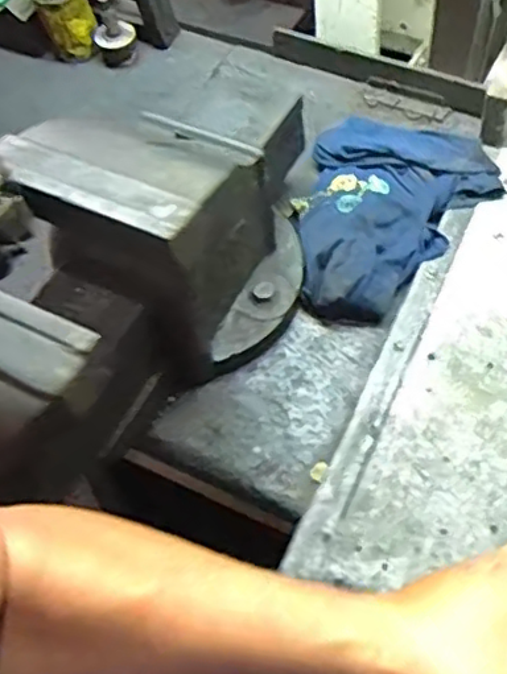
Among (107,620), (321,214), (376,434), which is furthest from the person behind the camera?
(321,214)

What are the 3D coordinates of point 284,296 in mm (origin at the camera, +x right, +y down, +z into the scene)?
(35, -47, 825)

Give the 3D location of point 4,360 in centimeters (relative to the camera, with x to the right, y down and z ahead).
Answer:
(-16.8, 1.3, 53.7)

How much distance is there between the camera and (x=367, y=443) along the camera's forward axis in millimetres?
733

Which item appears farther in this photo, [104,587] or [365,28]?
[365,28]

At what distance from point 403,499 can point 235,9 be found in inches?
42.00

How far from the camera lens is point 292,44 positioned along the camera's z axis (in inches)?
41.49

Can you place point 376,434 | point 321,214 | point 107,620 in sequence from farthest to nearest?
point 321,214, point 376,434, point 107,620

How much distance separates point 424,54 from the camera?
1.439 m

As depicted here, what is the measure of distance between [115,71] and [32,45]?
0.137 meters

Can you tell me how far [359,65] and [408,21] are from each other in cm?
44.6

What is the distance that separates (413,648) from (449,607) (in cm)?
2.9

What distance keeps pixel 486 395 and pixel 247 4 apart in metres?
1.005

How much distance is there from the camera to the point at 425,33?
1395mm

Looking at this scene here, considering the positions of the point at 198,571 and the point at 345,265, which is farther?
the point at 345,265

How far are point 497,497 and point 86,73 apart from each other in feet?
2.662

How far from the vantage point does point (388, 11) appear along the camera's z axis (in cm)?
132.9

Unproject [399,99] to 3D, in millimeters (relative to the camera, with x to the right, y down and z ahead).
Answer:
(207, -337, 1001)

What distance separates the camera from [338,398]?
2.600 feet

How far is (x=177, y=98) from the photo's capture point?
108.2cm

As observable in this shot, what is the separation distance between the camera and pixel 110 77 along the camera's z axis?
1.078 metres

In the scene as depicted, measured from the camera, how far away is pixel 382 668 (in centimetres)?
41.8
